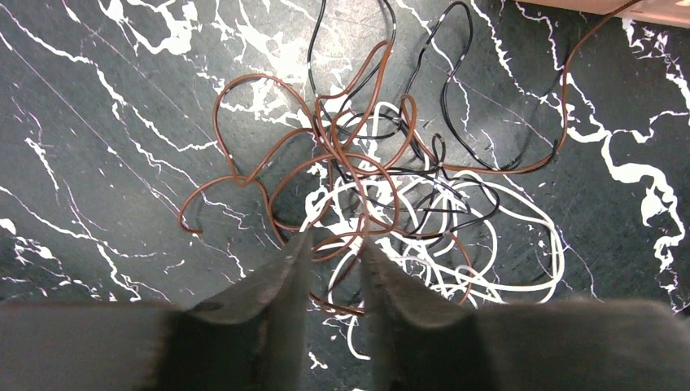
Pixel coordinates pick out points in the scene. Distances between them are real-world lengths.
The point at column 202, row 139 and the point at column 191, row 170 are 17mm apart.
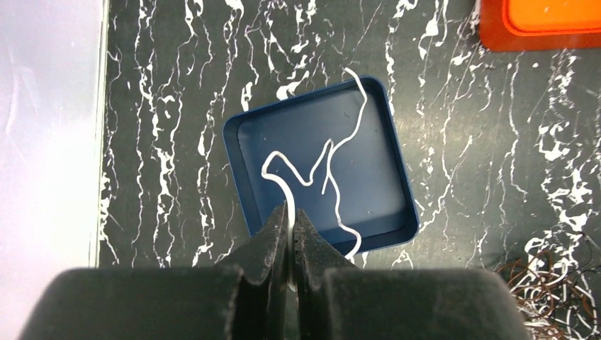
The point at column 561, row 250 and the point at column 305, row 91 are 358mm apart.
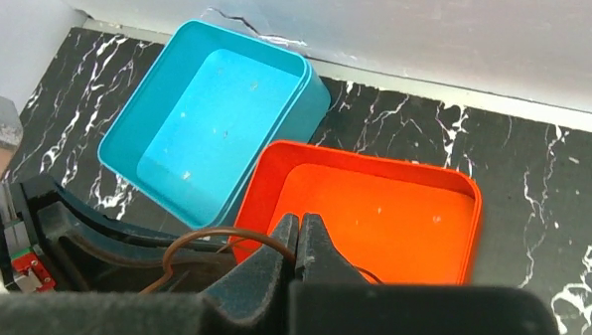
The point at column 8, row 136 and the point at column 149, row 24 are 480mm apart.
